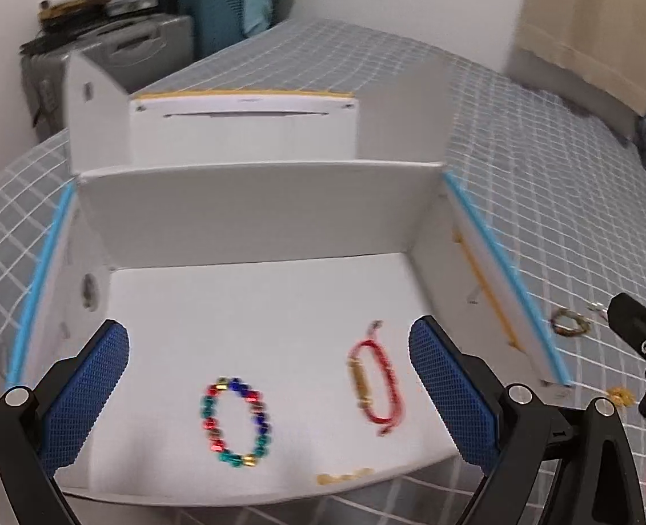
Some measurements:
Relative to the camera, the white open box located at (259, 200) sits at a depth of 29.3 centimetres.
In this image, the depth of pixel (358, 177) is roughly 30.1 centimetres.
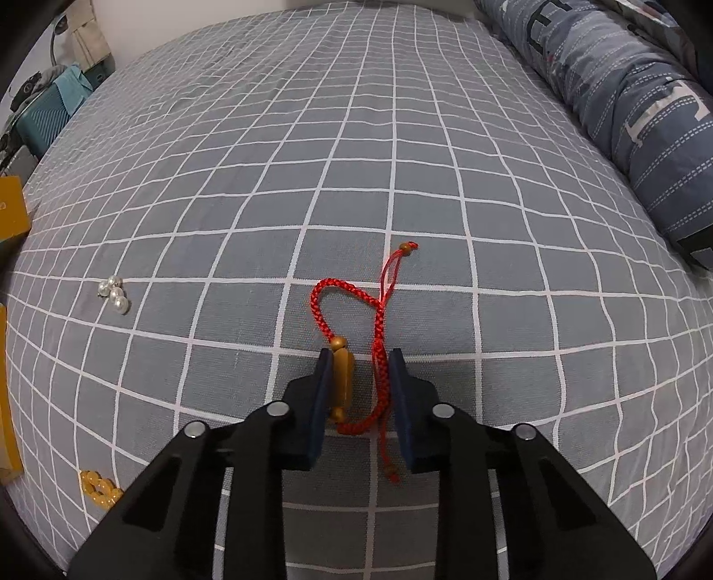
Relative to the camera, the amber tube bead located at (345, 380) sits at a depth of 11.4 centimetres.
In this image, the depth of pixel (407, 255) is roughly 15.1 centimetres.
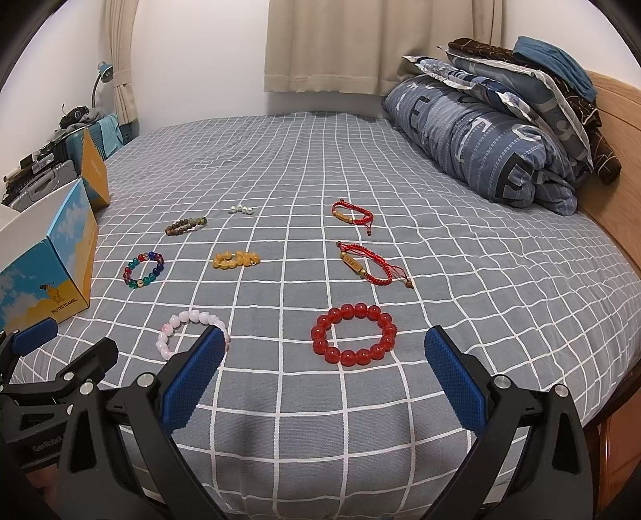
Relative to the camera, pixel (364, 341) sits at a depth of 21.6 centimetres.
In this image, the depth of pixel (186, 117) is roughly 102.9 centimetres.
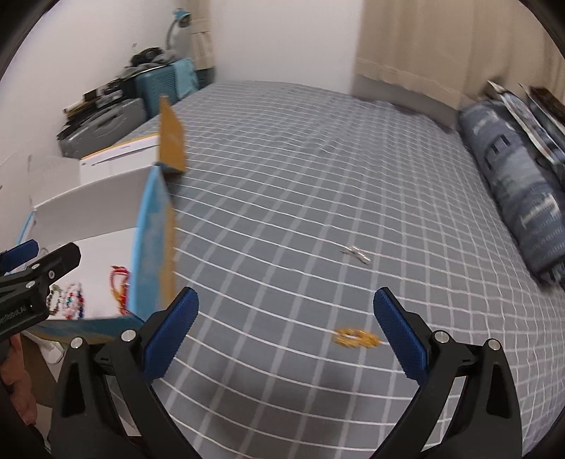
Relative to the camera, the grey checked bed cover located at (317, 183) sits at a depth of 47.8 centimetres.
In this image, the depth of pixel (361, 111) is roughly 82.4 centimetres.
